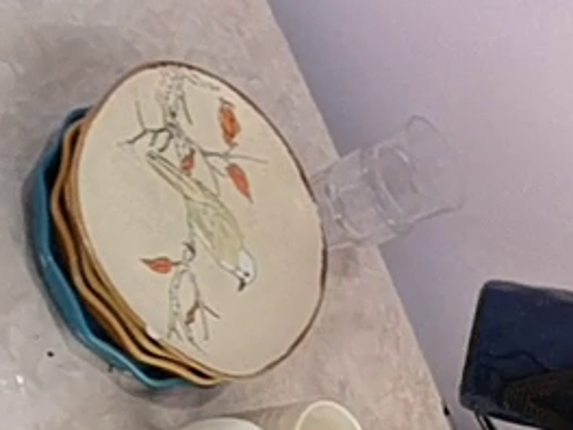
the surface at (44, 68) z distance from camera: 49.0 cm
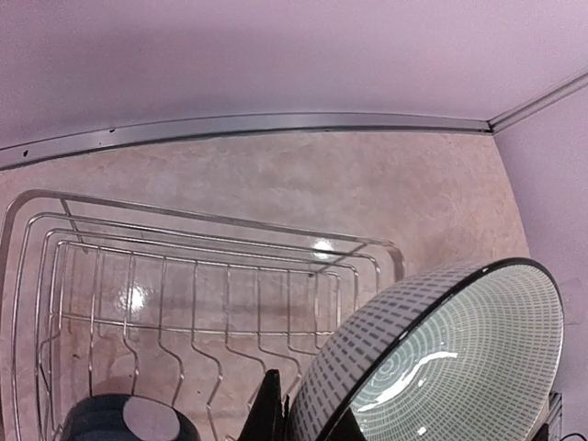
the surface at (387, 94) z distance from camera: 41.5 cm
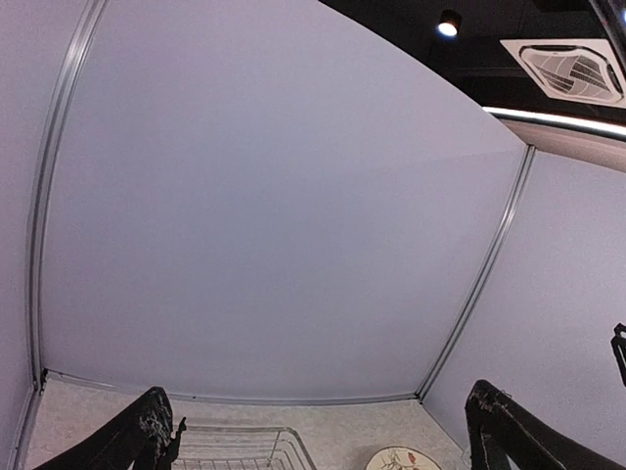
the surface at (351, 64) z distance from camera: 63.5 cm
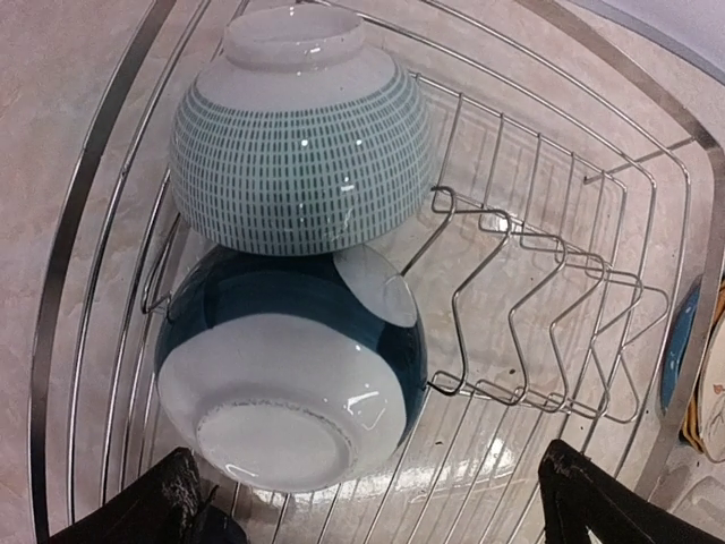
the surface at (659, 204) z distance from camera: 29.6 cm
